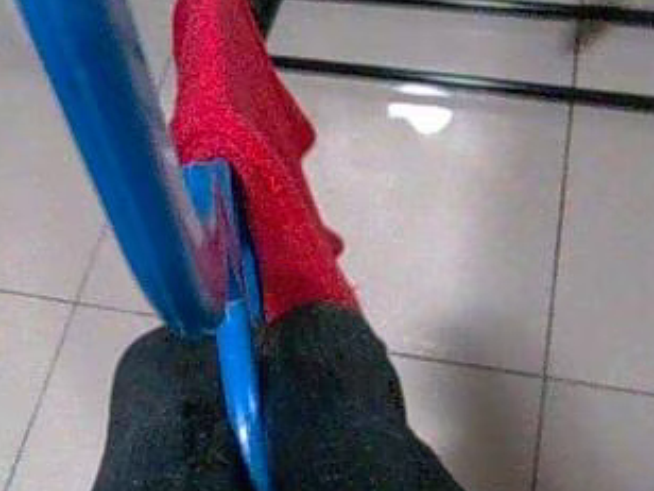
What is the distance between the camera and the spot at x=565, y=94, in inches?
44.2in, roughly.

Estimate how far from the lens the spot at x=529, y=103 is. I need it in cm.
Roughly 113.3cm from the viewpoint.

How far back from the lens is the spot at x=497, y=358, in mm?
937mm or so.

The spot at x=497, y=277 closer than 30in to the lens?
no

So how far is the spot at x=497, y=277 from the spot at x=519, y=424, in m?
Best guess: 0.168m.

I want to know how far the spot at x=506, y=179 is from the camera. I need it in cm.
Estimated at 106.4cm.

